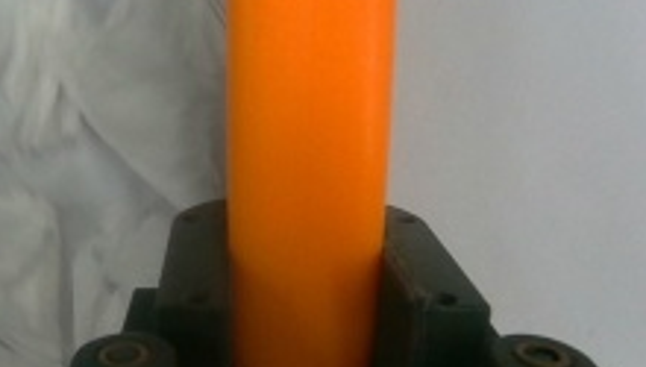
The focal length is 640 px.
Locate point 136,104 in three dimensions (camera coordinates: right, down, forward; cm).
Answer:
(-4.6, -1.9, 15.3)

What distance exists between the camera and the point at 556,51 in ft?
0.597

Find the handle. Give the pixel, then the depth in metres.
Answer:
(306, 45), 0.081 metres

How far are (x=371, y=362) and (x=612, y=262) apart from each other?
117mm

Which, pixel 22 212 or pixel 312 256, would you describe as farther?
pixel 22 212

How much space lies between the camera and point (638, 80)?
188 mm

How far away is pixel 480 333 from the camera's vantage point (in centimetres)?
7.8

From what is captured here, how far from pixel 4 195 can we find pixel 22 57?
0.033m

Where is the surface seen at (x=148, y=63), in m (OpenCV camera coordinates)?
(-0.043, -0.030, 0.154)

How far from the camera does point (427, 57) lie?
0.172 metres

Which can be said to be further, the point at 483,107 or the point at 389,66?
the point at 483,107

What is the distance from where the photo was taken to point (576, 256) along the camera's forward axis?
0.182m

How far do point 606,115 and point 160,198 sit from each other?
0.122 meters

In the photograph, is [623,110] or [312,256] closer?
[312,256]

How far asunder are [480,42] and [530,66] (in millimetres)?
15

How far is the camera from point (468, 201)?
17.3cm

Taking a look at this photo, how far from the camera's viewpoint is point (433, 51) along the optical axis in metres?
0.172

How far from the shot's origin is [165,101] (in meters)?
0.155
